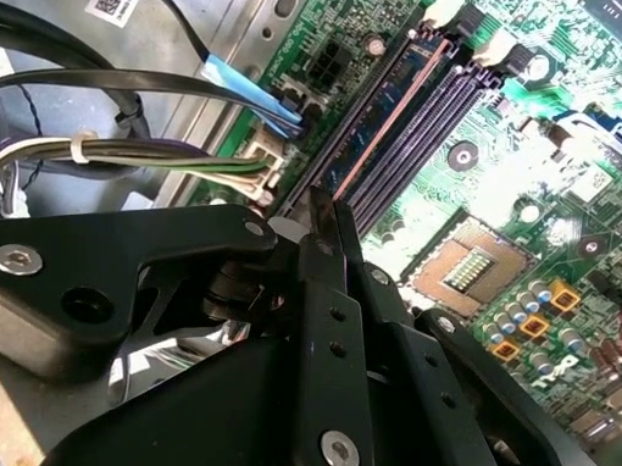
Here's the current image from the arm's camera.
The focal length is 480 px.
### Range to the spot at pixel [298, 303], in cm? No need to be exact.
Roughly 9 cm.

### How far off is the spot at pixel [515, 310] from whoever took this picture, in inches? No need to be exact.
9 in from the camera.

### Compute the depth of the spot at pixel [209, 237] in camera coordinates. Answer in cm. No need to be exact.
It's roughly 10 cm from the lens.

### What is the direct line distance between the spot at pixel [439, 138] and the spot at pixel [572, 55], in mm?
roughly 53 mm

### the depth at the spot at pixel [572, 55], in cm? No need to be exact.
Somewhere near 17 cm.

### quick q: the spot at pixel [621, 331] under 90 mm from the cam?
No.

